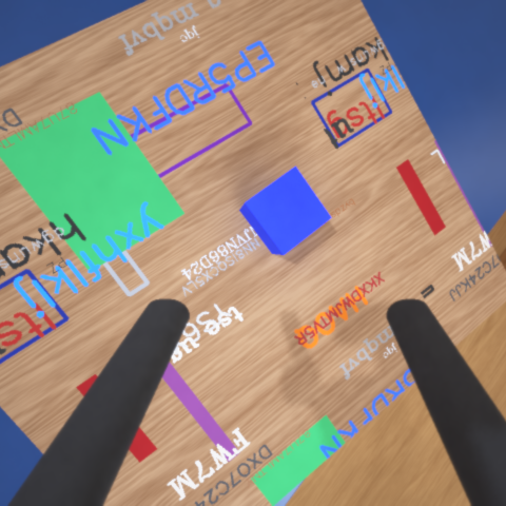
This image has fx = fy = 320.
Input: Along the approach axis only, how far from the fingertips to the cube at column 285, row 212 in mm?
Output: 142 mm.
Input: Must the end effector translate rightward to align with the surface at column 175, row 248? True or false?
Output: False.
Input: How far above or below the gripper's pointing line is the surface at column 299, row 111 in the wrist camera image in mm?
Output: Up 53 mm.
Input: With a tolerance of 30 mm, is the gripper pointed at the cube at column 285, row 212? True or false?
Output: True.
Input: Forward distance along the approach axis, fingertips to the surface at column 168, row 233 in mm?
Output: 159 mm.
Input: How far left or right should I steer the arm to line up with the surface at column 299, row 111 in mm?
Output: Right 10 mm.
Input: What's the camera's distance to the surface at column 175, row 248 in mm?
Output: 261 mm.
